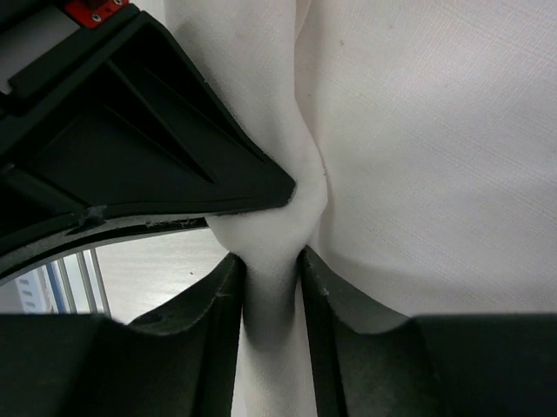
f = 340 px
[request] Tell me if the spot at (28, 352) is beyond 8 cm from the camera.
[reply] No
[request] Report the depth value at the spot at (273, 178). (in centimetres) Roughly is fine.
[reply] 13
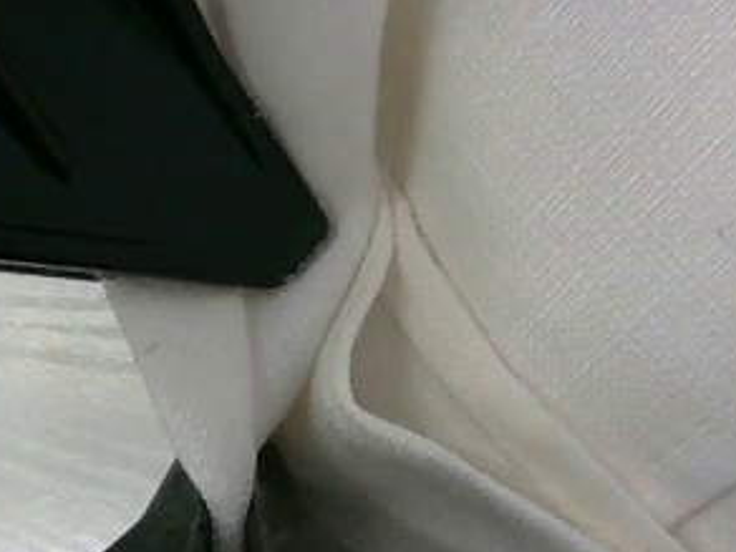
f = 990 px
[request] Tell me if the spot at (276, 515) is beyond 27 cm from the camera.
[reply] No
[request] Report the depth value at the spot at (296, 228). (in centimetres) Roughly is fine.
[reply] 13
